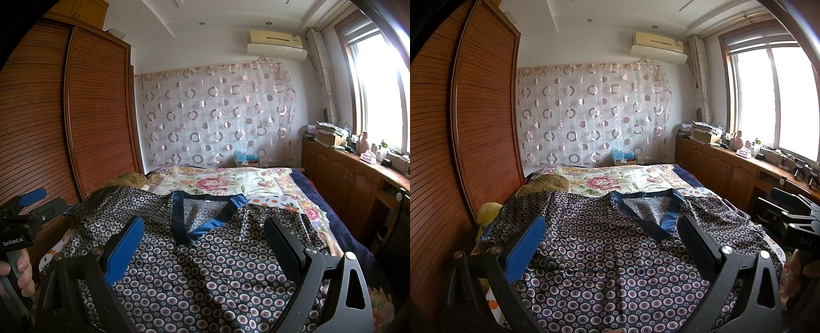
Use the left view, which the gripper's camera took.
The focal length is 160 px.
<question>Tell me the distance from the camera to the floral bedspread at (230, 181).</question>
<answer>1.25 m or so.</answer>
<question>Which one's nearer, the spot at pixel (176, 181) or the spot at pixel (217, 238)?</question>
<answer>The spot at pixel (217, 238) is nearer.</answer>
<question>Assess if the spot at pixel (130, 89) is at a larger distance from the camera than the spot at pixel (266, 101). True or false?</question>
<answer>False</answer>
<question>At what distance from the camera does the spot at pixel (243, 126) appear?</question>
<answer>1.98 m from the camera.</answer>
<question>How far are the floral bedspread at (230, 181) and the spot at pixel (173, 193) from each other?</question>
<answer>Somewhere around 0.79 m.</answer>
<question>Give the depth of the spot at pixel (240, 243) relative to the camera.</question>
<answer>Looks like 0.31 m.</answer>
